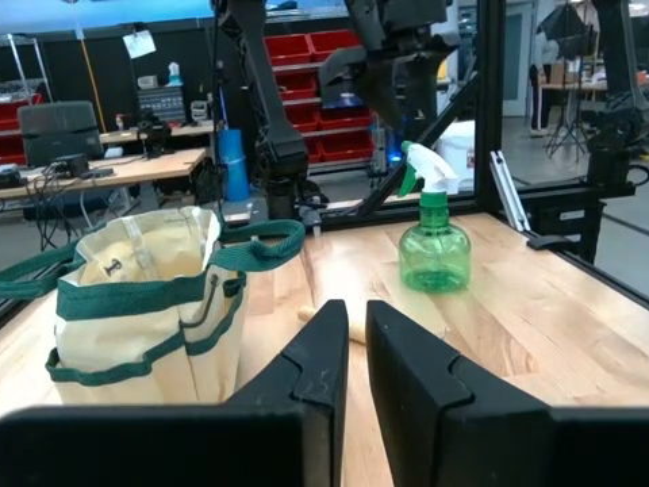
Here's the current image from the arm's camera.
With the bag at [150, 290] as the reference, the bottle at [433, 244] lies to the right in the picture.
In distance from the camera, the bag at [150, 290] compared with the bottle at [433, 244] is closer.
